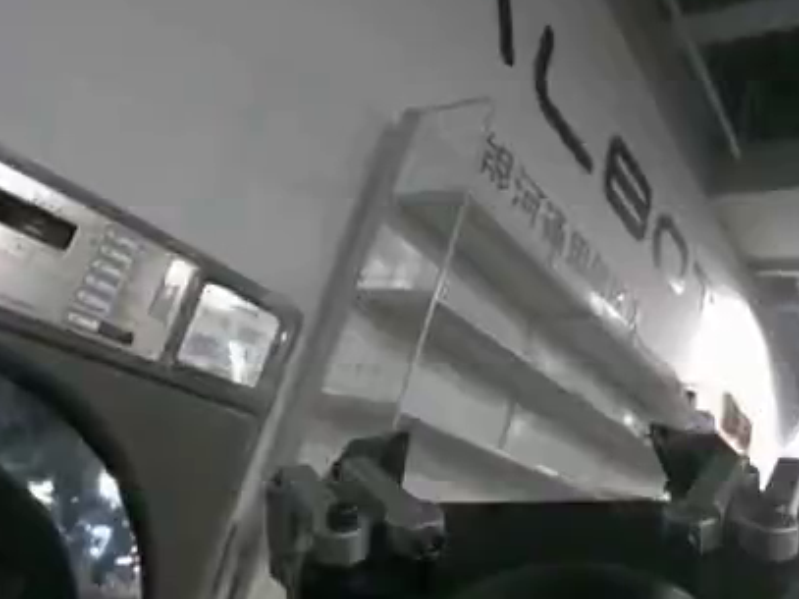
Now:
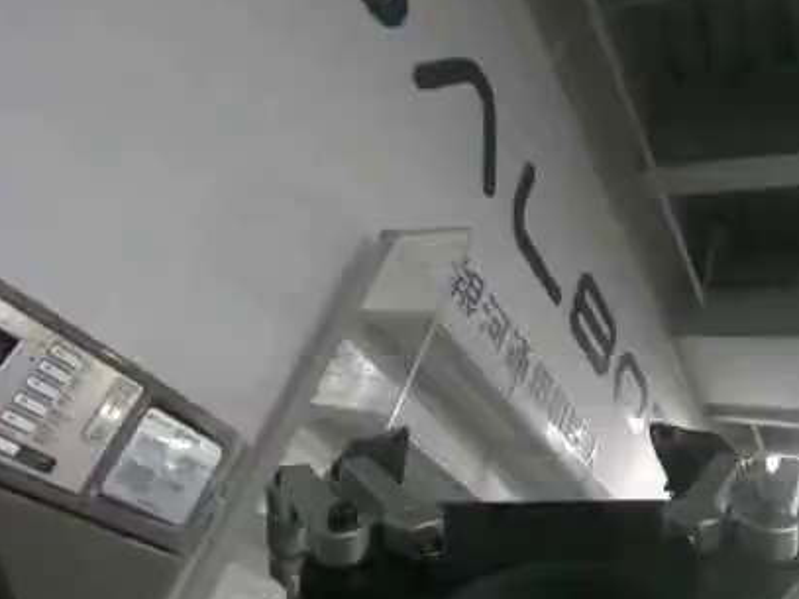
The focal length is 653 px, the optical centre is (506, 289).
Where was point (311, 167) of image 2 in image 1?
[324, 53]
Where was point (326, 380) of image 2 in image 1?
[369, 264]
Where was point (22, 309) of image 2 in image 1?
[74, 198]
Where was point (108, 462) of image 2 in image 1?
[179, 334]
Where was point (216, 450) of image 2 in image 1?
[275, 321]
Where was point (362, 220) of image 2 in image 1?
[382, 103]
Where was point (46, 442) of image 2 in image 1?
[120, 318]
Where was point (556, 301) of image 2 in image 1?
[588, 169]
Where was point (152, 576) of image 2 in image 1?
[237, 434]
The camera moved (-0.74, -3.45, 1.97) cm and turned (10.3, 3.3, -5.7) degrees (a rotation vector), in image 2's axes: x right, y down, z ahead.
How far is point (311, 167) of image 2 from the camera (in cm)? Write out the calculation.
Match in image 1: (324, 53)
Lens distortion: small
Without the rotation = (324, 53) rotated by (-10.3, -3.3, 5.7) degrees = (311, 158)
Shift in y = 158 - 167 = -9 px, too small to triangulate
Estimated depth ≈ 196.6 cm
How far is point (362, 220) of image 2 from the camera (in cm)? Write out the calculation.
Match in image 1: (382, 103)
Lens distortion: small
Without the rotation = (382, 103) rotated by (-10.3, -3.3, 5.7) degrees = (361, 211)
Shift in y = 211 - 220 = -9 px, too small to triangulate
Estimated depth ≈ 216.1 cm
